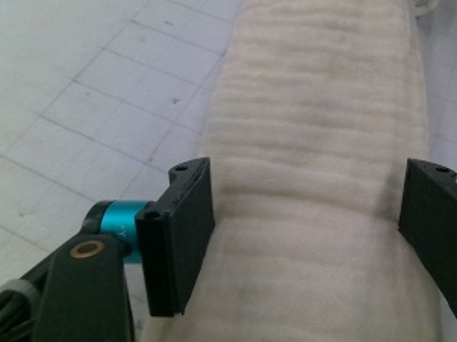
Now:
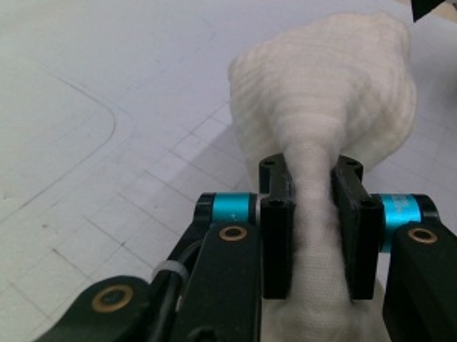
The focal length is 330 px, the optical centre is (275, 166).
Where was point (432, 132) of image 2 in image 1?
[445, 23]
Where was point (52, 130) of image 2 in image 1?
out of view
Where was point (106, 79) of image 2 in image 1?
out of view
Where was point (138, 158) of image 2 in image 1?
out of view
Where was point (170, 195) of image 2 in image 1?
[45, 190]
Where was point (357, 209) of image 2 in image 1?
on the gripper
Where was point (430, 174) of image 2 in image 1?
[449, 90]
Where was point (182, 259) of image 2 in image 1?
on the gripper
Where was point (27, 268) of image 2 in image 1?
out of view
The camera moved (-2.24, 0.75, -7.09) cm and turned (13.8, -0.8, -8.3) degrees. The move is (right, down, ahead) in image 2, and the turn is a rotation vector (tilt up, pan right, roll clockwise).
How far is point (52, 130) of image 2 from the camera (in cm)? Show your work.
In image 1: out of view, so can't triangulate
Depth ≈ 19.9 cm
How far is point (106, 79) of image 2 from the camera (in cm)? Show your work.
In image 1: out of view, so can't triangulate
Depth ≈ 23.6 cm
